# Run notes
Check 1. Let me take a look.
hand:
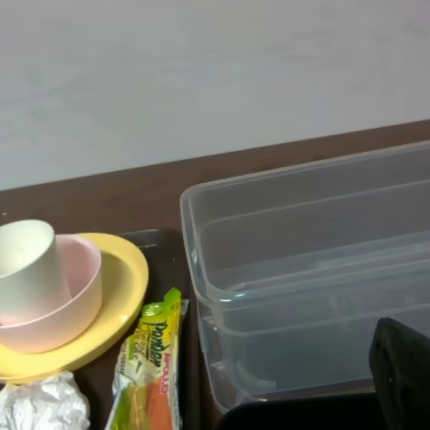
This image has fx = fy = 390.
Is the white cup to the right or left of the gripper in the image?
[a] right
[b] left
b

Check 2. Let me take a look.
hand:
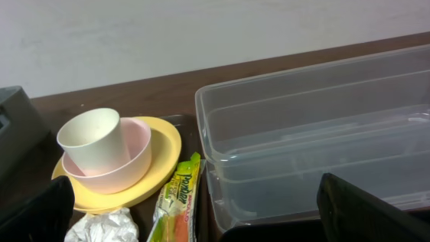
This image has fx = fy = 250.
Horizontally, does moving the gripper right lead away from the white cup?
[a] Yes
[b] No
a

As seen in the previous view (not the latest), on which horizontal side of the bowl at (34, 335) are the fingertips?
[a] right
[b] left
a

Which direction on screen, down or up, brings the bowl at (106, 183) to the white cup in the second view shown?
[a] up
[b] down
a

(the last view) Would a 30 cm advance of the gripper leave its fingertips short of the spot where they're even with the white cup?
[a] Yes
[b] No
b

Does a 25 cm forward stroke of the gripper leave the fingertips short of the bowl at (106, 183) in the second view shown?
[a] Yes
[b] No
b

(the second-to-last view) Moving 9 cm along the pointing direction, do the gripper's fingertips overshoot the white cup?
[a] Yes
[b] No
b

